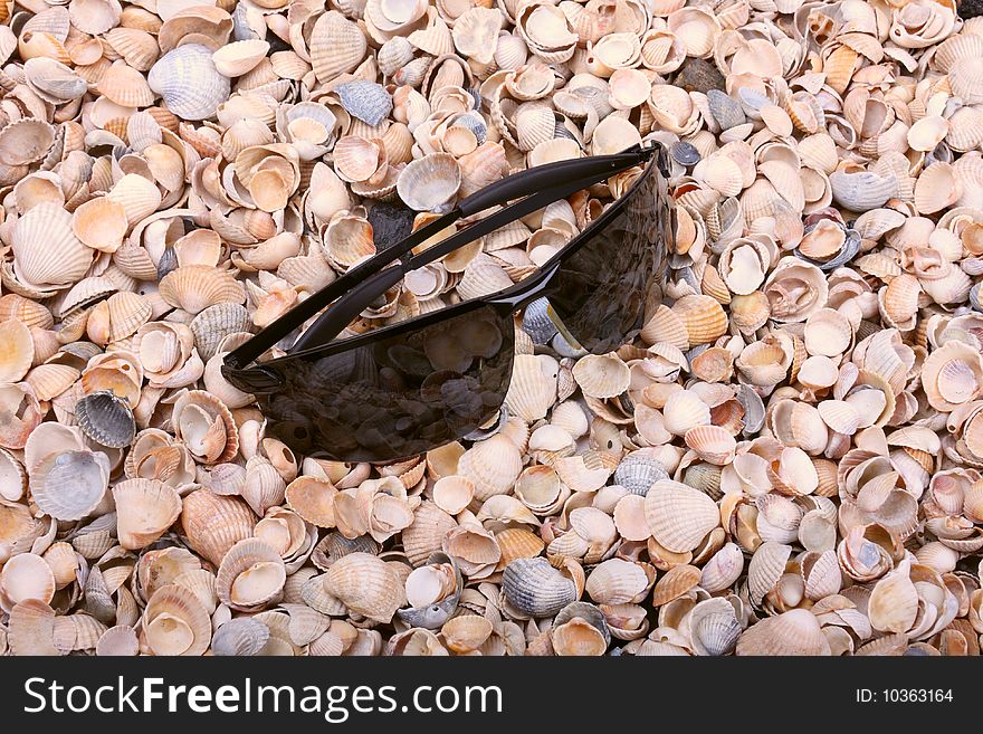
How far away from the viewer does the seashell at (784, 636) sit? Answer in a sentence. -> I'd say 35.5 centimetres.
Distance of the sunglasses lens at (397, 391) from the lens? Tell me briefly. -> 37.0 centimetres from the camera.
width of the ribbed shell at (189, 82)? Tell me briefly. -> About 2.4 centimetres across.
